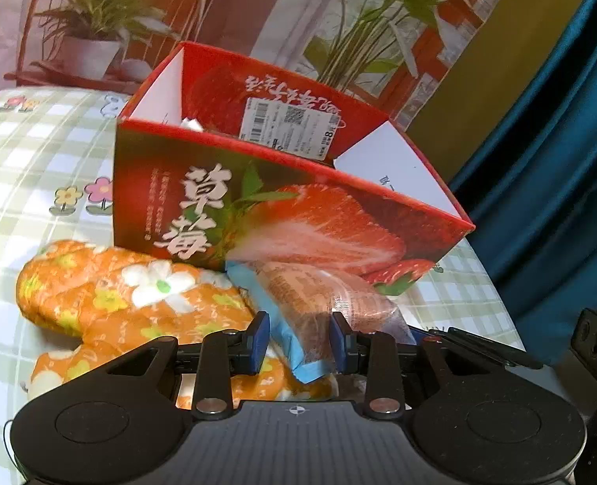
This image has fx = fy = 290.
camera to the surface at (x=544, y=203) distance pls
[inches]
16.8 in
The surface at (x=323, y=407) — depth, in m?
0.059 m
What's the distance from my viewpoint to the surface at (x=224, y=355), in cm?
8.3 cm
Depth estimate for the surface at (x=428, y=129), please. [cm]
65.9 cm
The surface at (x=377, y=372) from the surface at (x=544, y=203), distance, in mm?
597 mm
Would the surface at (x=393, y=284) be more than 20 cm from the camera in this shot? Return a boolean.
true
